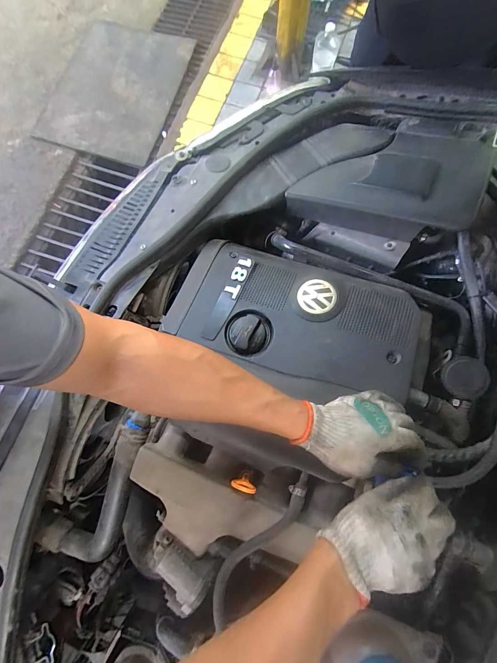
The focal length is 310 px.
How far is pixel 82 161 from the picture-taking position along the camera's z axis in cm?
163.8

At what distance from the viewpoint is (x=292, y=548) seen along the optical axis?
0.434 m

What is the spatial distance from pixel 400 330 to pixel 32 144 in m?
2.052

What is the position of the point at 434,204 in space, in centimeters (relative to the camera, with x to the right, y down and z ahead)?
(31.0, -21.2, 52.5)

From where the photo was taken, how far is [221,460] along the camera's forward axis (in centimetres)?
49.3

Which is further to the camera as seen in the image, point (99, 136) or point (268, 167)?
point (99, 136)

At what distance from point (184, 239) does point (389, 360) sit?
0.427 meters

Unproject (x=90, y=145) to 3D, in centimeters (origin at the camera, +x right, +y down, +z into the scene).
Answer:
(-82.1, -96.7, 163.9)

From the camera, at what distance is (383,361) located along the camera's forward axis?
48.5 cm

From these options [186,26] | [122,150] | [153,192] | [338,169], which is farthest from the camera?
[186,26]

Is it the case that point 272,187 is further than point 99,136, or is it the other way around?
point 99,136

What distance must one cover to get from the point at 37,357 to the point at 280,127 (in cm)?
68.5

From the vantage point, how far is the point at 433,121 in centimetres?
61.9

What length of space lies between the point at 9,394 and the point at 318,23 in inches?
93.36

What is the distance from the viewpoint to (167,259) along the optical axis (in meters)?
0.606

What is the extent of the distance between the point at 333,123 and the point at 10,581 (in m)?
0.995

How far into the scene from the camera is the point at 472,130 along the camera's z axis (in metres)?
0.607

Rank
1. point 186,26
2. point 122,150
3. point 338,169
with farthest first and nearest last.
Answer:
point 186,26 > point 122,150 > point 338,169

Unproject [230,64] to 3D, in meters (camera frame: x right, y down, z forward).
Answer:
(-0.098, -1.437, 1.701)

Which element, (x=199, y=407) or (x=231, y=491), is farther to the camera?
(x=231, y=491)

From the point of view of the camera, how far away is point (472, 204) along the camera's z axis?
0.498m

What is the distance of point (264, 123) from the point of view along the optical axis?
0.702m

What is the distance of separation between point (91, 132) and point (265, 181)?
1.517m
